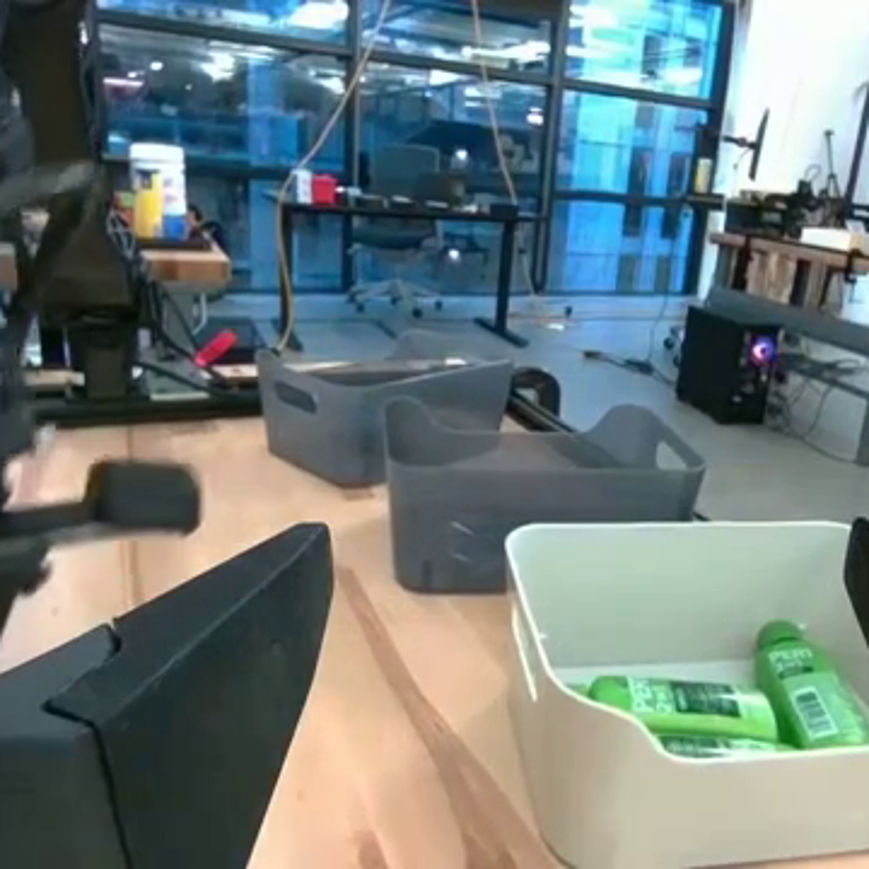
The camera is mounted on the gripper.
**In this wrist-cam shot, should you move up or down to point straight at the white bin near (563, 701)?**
Down.

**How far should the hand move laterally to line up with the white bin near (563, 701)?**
Left 0.001 meters.

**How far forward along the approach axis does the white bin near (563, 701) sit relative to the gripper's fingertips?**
0.125 meters.

